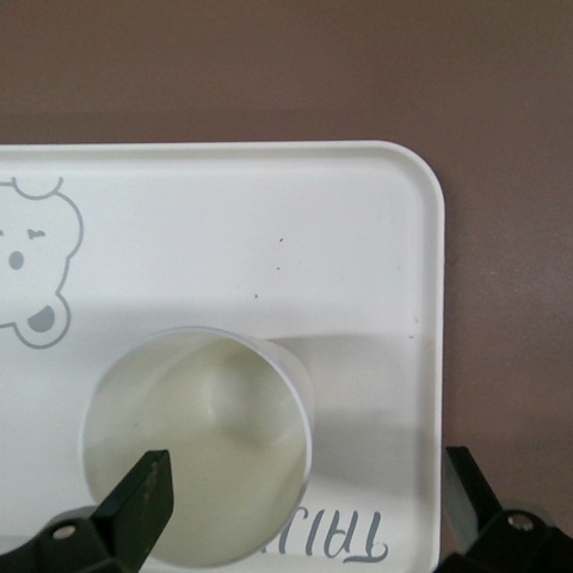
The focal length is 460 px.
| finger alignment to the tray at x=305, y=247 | 5 mm left, 72 mm up |
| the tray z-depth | 229 mm |
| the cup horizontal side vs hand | left |
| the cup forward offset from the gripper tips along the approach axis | 68 mm |
